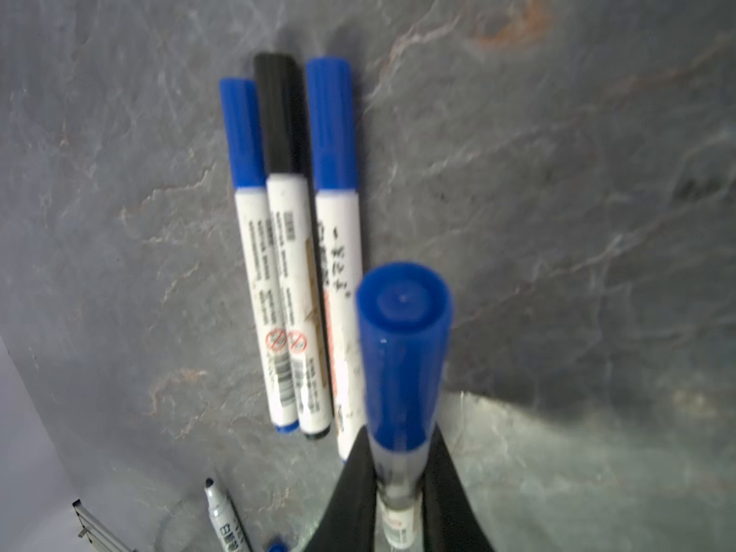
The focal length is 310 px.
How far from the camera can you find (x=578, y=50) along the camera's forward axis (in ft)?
0.206

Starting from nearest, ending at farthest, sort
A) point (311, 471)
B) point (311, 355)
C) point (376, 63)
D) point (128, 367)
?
1. point (376, 63)
2. point (311, 355)
3. point (311, 471)
4. point (128, 367)

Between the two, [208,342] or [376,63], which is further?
[208,342]

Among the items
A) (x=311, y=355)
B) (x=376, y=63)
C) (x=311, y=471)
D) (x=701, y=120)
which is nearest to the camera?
(x=701, y=120)

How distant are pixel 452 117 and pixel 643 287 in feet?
0.204

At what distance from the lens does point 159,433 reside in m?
0.279

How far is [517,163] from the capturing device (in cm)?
7.6

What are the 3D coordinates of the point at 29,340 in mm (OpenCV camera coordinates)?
(-429, 76, 443)

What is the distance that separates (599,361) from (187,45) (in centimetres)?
18.1

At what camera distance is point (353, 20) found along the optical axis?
8.9 cm

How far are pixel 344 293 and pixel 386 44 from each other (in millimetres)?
71

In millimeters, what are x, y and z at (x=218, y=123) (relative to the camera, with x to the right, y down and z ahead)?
(-61, -60, 133)

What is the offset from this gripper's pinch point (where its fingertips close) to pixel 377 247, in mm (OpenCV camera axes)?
(-4, -57, 12)

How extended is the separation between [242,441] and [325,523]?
16.2 cm

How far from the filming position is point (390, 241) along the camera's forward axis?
10.4 cm

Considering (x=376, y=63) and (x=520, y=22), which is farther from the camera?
(x=376, y=63)

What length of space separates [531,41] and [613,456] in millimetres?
105

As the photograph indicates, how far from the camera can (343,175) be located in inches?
3.69

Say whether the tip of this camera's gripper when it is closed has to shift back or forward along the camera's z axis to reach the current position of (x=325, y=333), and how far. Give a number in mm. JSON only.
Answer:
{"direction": "forward", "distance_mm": 36}

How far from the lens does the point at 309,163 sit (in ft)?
0.365

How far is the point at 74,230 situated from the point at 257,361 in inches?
7.72

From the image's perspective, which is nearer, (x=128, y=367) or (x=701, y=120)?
(x=701, y=120)

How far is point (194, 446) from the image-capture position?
0.246m

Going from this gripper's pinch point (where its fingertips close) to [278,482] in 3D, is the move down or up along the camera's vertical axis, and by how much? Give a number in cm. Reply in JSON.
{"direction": "down", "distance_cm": 6.6}

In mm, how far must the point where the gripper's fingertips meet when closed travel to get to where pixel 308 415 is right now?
50

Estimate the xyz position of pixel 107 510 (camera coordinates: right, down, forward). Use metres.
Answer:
(-0.368, 0.312, 0.491)

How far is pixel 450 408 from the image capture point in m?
0.110
